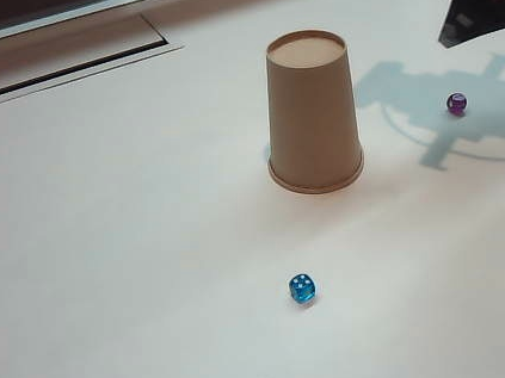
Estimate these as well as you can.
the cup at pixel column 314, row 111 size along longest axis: 113 millimetres
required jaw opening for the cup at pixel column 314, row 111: 59 millimetres
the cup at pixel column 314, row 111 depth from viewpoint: 349 millimetres
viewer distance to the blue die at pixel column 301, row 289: 311 millimetres
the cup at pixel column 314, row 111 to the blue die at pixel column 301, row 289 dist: 115 millimetres
